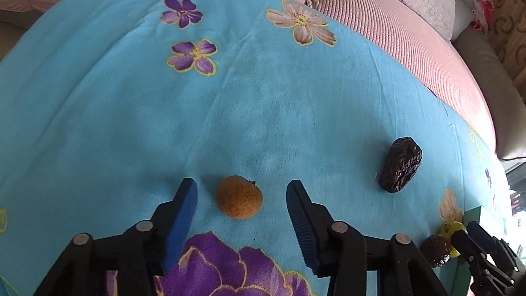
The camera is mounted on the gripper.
grip width for the small round brown-orange fruit at x=238, y=197: 28mm.
deeper object, the small round brown-orange fruit at x=238, y=197 vs the blue flowered cloth at x=236, y=105: The blue flowered cloth.
the dark wrinkled date at x=400, y=168 z-depth: 150mm.
